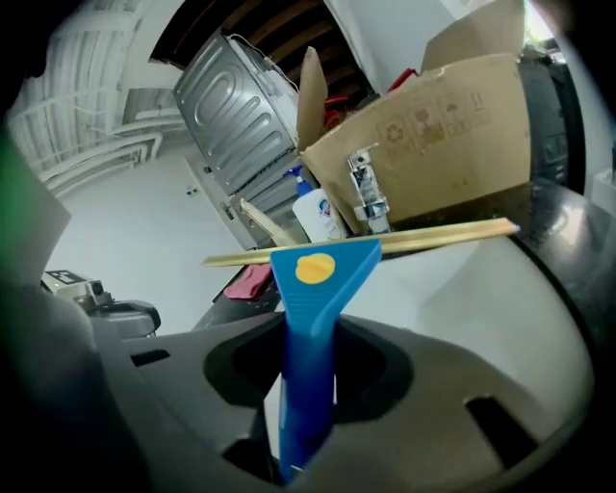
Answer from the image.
1. How far into the scene is the spot at pixel (439, 278), counting from the camera?
A: 0.16 m
B: 0.08 m
A
2. what is distance of the spot at pixel (346, 122) to the camera
A: 0.43 m
B: 0.21 m
C: 0.31 m
B
3. is the camera less than 0.7 m away from the spot at pixel (188, 290)
A: No
B: Yes
A
4. depth from camera for the spot at pixel (394, 272)
A: 0.22 m
B: 0.44 m
C: 0.89 m
A
